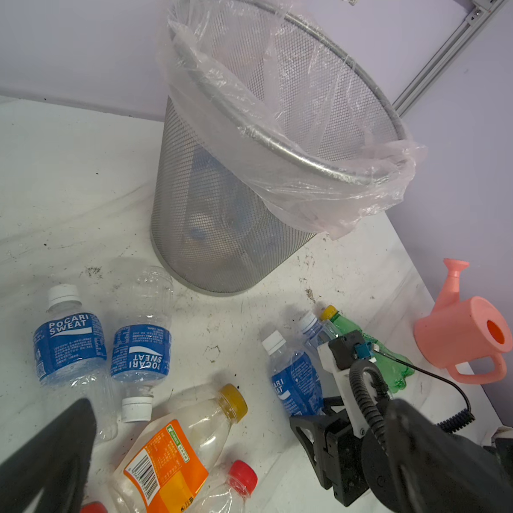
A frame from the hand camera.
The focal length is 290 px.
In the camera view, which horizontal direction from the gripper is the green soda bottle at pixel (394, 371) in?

right

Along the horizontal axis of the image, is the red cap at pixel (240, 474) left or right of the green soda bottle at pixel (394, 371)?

left

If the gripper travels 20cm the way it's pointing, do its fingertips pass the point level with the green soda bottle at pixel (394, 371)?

nope

